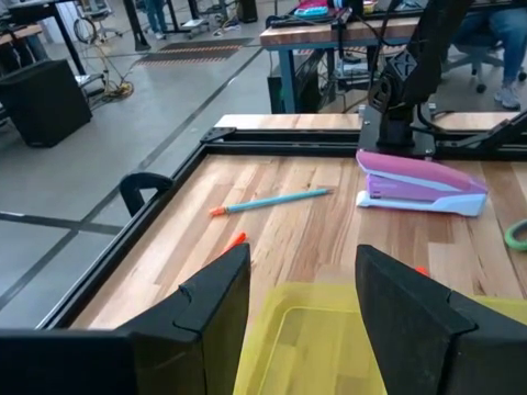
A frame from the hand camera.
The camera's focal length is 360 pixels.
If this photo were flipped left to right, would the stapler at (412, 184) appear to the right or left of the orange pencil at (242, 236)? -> Left
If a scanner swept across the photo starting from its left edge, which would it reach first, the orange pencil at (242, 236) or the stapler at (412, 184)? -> The orange pencil
